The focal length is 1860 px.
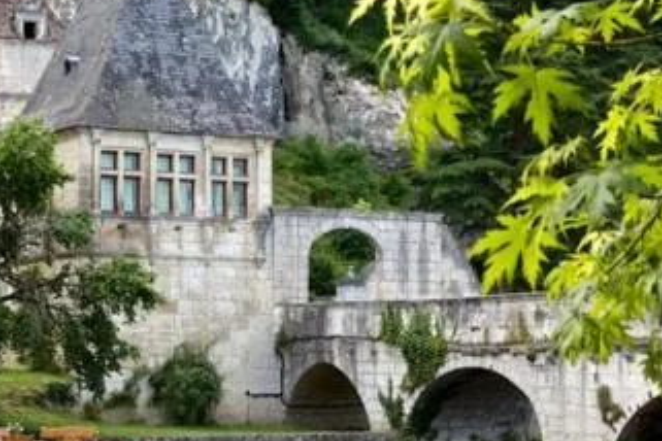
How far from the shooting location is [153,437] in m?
34.4

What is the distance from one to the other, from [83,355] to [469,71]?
2934 centimetres

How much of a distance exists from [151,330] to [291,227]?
4.03 metres

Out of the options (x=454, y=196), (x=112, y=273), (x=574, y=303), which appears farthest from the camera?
(x=454, y=196)

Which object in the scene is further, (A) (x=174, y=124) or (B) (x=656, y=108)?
(A) (x=174, y=124)

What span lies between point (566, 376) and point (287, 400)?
349 inches

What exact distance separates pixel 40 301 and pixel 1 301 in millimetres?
1359

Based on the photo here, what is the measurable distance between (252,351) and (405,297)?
430 centimetres

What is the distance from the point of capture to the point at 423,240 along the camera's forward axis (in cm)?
4347

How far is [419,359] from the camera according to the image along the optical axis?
1477 inches

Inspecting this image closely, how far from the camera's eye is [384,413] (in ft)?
126

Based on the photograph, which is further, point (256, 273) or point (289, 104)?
point (289, 104)

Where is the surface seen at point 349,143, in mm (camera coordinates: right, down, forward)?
(579, -2425, 58417)

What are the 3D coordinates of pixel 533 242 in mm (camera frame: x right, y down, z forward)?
(502, 54, 4641)

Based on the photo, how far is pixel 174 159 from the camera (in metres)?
40.7

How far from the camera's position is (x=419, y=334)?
1480 inches

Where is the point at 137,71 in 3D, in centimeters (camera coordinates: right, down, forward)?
(-427, -330, 4090)

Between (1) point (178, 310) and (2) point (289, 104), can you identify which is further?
(2) point (289, 104)

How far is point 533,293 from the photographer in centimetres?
3483

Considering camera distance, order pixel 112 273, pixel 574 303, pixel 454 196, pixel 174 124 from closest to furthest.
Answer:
1. pixel 574 303
2. pixel 112 273
3. pixel 174 124
4. pixel 454 196

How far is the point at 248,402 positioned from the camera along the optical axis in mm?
41092

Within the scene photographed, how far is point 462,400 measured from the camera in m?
39.2

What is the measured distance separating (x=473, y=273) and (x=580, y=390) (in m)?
11.3
